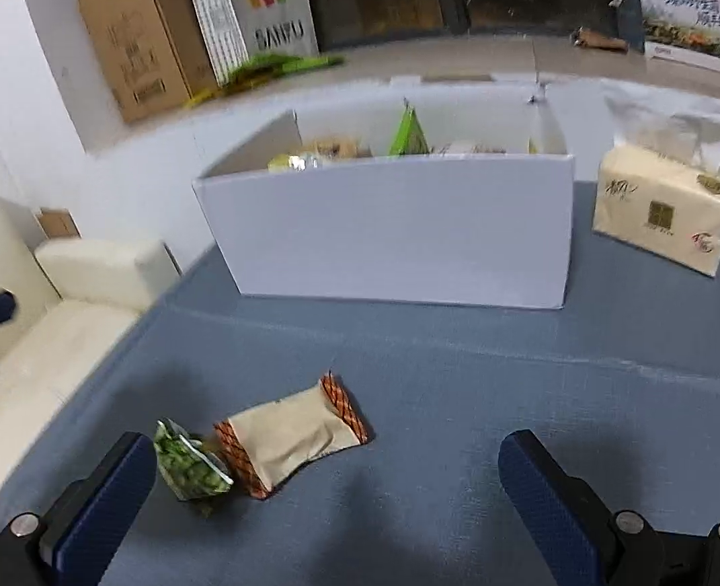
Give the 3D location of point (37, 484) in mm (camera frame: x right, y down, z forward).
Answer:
(-258, 153, 232)

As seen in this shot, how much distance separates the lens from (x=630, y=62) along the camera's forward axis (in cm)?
44.3

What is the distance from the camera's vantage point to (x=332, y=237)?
30.0 cm

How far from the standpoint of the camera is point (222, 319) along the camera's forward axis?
0.352 meters

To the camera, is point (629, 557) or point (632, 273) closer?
point (629, 557)

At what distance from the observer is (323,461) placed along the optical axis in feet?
0.742

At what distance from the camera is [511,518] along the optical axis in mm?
177

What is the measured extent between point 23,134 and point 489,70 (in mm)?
1145

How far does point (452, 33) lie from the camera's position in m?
0.833

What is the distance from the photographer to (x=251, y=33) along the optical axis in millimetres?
739

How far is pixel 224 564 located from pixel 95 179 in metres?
0.923

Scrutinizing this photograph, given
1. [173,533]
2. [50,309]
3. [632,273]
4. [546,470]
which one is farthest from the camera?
[50,309]

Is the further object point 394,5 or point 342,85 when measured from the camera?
point 394,5

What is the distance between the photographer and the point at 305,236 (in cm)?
30.6

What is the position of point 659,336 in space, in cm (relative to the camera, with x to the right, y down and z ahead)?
(21.8, 2.7, 24.1)

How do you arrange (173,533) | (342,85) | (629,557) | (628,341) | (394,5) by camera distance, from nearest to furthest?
(629,557), (173,533), (628,341), (342,85), (394,5)

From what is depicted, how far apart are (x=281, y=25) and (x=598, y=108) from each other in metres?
0.758

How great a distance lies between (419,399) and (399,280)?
9.6 cm

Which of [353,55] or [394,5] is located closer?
[353,55]

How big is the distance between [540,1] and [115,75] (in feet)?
3.218

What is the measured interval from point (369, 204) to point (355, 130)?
0.211m

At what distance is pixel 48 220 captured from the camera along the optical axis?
1028mm

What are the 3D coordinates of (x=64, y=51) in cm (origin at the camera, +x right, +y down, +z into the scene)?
(-63.7, -55.9, 62.9)
